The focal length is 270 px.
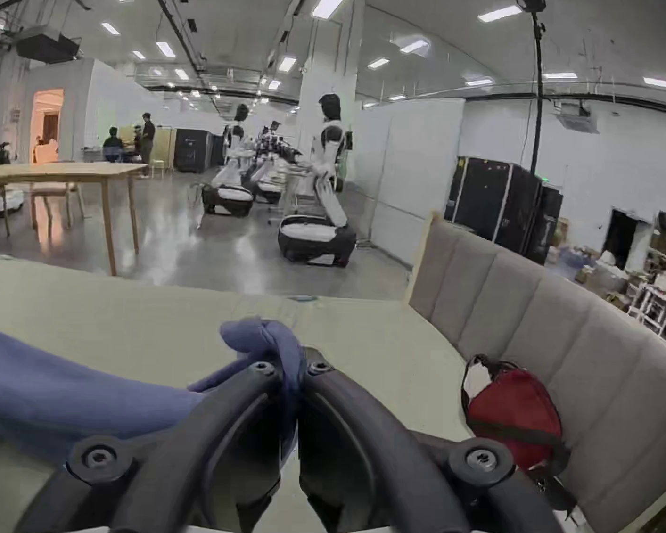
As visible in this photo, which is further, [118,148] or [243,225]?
[118,148]

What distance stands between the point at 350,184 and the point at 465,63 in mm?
6518

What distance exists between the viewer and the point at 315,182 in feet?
7.479

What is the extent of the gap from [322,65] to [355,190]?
337.6 centimetres

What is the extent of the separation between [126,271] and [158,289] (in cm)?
122.0

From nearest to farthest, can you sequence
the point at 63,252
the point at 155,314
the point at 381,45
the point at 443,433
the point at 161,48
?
the point at 443,433, the point at 155,314, the point at 63,252, the point at 161,48, the point at 381,45

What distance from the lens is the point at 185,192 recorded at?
4.502 metres

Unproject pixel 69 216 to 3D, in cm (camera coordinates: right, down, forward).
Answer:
(-273.9, -45.2, 181.5)

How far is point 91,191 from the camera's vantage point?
3.345 metres

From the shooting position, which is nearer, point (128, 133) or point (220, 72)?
point (128, 133)

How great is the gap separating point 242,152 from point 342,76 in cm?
340.2

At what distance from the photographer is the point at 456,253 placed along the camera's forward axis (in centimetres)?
82.5

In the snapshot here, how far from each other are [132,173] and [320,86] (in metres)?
4.748

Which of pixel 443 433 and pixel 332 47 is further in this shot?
pixel 332 47

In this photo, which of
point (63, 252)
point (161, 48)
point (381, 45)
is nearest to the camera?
point (63, 252)

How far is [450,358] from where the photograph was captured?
0.742 metres

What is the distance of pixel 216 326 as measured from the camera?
2.229 ft

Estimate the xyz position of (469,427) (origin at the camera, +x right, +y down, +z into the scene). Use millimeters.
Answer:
(325, 374, 507)

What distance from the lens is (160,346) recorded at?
21.39 inches

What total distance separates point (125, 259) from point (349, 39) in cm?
596.8

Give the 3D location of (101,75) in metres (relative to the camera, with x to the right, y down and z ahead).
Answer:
(-5.452, -4.558, 3.533)

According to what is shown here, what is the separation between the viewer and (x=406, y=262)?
109.73 inches

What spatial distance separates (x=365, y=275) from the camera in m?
2.443
